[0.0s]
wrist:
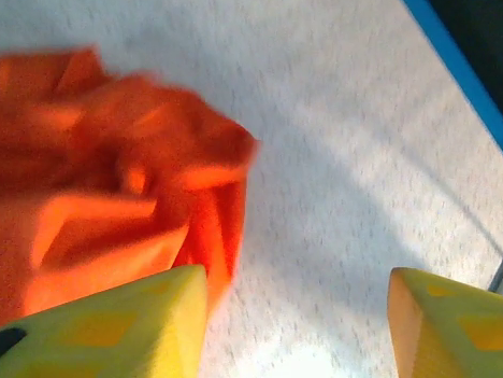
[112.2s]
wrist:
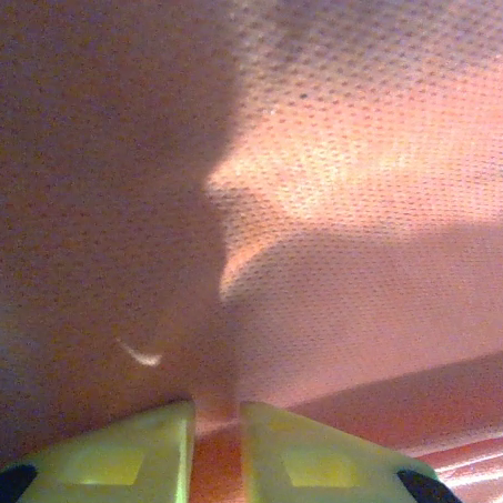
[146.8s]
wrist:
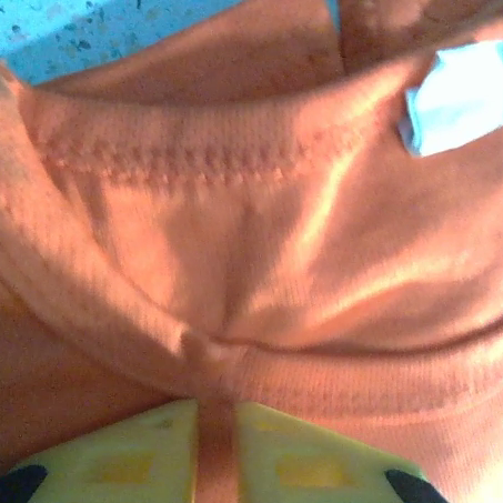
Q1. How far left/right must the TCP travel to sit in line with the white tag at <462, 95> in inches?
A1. That's 1.8 inches right.

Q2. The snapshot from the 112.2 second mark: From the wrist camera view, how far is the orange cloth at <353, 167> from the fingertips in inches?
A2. 2.3 inches away.

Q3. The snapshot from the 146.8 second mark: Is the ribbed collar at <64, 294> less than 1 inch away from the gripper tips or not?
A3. no

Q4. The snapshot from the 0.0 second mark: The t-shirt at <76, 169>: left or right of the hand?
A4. Left, no doubt.

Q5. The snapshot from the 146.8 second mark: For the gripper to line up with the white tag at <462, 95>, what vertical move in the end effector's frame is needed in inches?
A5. Should be 2.6 inches up.

